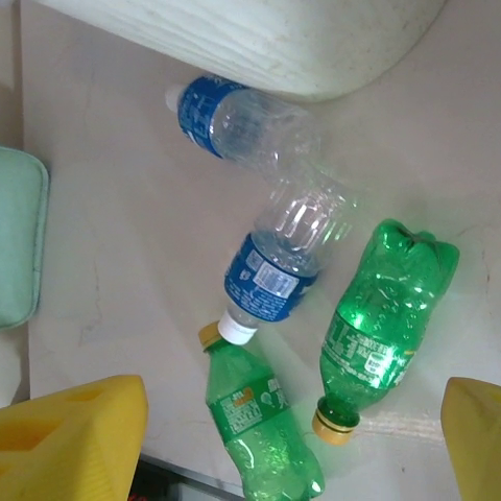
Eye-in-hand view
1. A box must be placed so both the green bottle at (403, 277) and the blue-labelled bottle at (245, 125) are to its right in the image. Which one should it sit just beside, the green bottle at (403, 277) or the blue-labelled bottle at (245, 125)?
the blue-labelled bottle
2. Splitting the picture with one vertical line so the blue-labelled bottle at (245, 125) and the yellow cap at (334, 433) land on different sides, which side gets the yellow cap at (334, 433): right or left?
right
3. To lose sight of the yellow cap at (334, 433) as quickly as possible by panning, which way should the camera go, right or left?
left
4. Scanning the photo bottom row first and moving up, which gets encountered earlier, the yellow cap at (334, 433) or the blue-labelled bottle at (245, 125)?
the yellow cap
